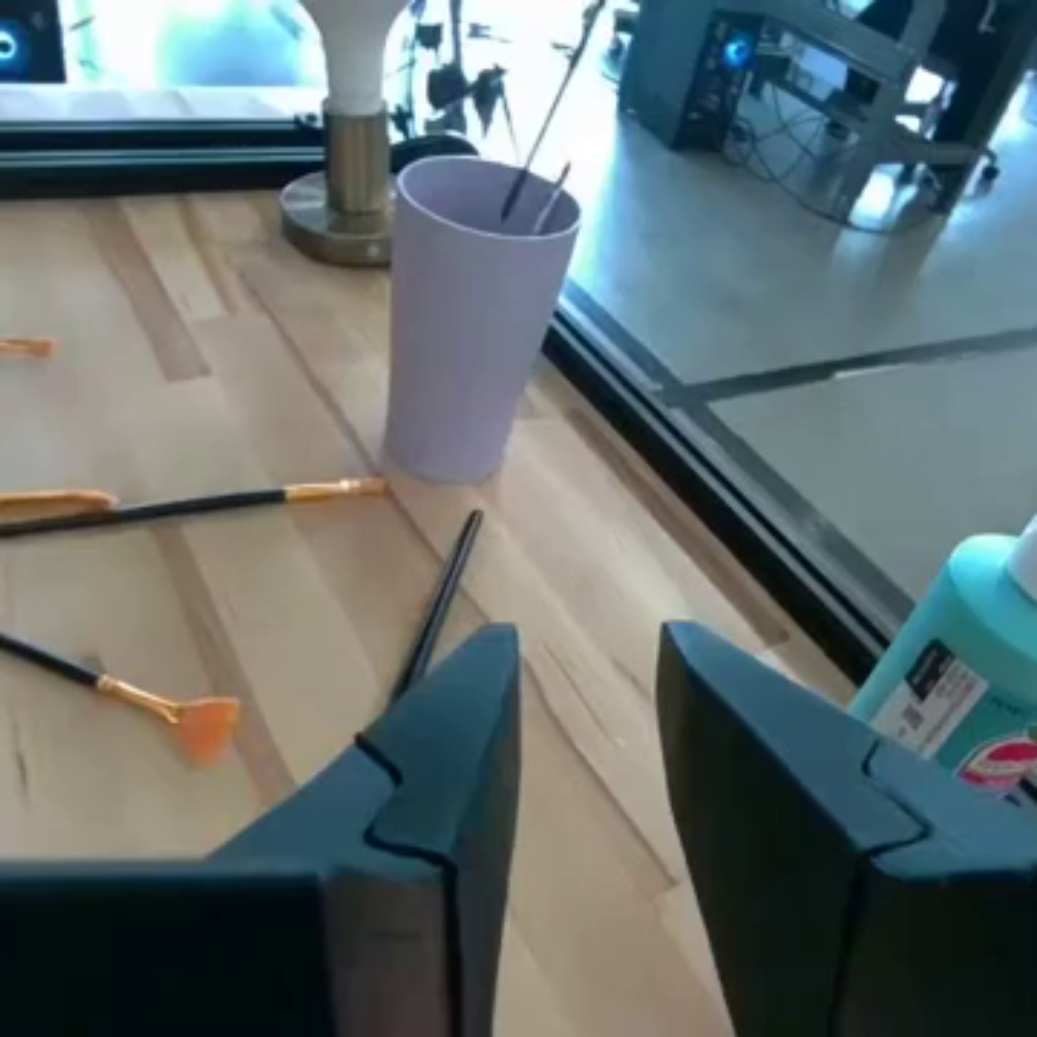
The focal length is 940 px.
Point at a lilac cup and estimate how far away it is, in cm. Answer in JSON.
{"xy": [476, 272], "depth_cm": 36.5}
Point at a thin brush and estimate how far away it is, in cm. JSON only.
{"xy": [200, 718], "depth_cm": 31.8}
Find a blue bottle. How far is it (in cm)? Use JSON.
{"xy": [1015, 649], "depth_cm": 23.0}
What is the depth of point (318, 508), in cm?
41.0
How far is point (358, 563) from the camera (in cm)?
39.1
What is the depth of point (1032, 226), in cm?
357.9
